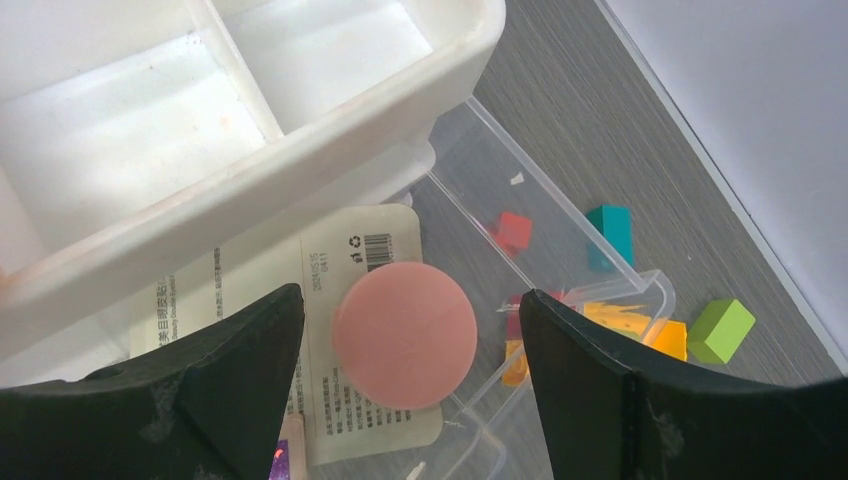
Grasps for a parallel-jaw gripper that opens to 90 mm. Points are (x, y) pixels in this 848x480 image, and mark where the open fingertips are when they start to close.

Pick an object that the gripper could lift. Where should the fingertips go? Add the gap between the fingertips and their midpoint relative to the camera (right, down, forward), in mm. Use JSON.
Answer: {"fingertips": [[385, 433], [419, 239]], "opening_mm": 77, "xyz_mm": [-6, 35, 172]}

